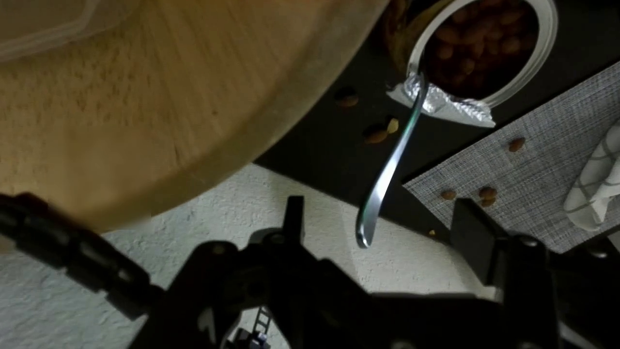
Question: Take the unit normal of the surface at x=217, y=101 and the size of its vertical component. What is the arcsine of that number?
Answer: Roughly 29°.

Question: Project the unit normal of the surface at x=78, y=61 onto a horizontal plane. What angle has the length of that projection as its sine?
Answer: Roughly 62°.

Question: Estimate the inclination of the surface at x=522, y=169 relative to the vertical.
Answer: Roughly 90°.

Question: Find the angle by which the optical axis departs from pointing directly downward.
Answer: Roughly 48°.

